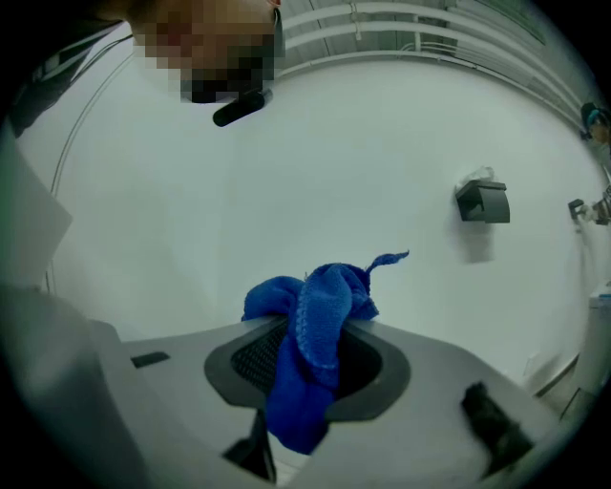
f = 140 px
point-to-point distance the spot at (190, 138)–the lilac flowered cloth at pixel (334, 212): Not in the image
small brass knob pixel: No small brass knob visible
